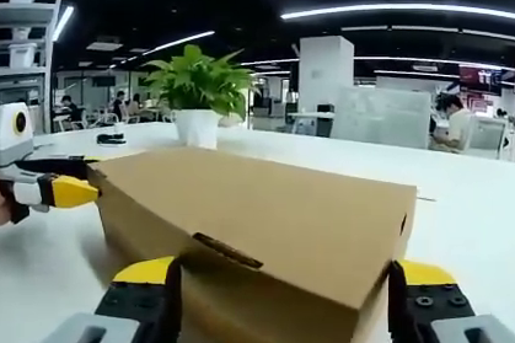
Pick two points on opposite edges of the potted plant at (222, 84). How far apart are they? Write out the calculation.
Physical size ≈ 27.7 cm
Endpoints: (172, 109), (249, 71)
Apparent size = √((249 − 172)² + (109 − 71)²) = 86 px
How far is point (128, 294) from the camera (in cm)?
7.1
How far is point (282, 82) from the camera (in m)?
5.388
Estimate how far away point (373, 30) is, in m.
4.706
